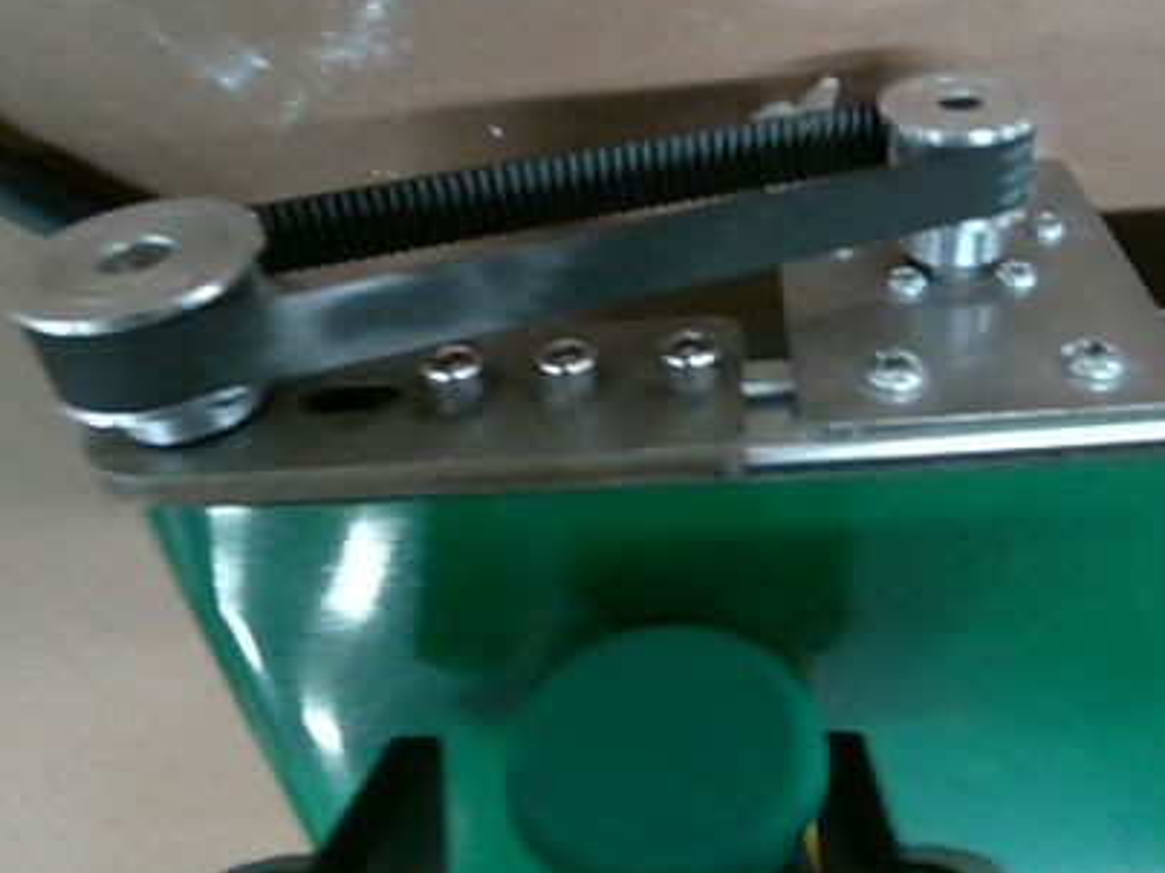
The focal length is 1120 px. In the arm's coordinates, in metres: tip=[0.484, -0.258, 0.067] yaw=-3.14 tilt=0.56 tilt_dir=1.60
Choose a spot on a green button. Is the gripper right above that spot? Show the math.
Green button: pixel (666, 750)
Going straight down, the gripper lands at: (629, 791)
Error right in the picture: about 0.007 m
Error up in the picture: about 0.031 m
Picture right, in the arm's axes = (cos(yaw), sin(yaw)) = (cos(-3.14), sin(-3.14)) = (-1.000, -0.002)
Picture up, in the arm's axes = (-sin(yaw), cos(yaw)) = (0.002, -1.000)
Move = error right * picture right + error up * picture up = 0.007 * (-1.000, -0.002) + 0.031 * (0.002, -1.000) = (-0.007, -0.031) m
Target = tip + move = (0.484, -0.258) + (-0.007, -0.031) = (0.477, -0.289) m
Distance to move = sqrt((-0.007)^2 + (-0.031)^2) = 0.032 m
Lined up (within 0.02 m)? 0.032 >= 0.02, so no
